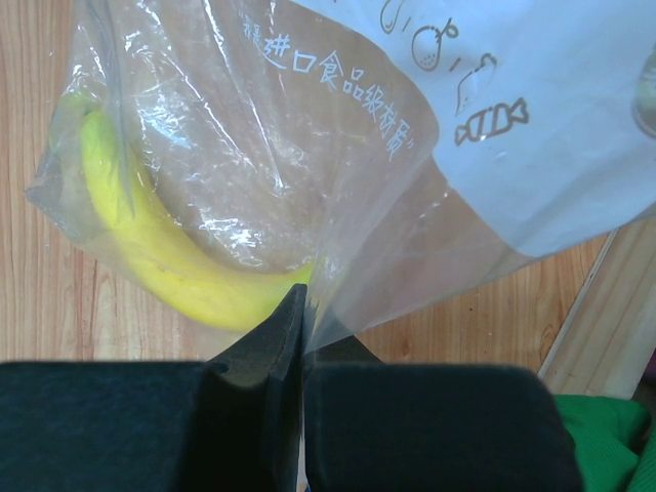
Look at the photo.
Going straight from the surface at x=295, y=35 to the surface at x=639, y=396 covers 281mm.
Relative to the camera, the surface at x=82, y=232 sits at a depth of 232mm.
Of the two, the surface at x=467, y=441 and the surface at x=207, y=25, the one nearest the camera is the surface at x=467, y=441.
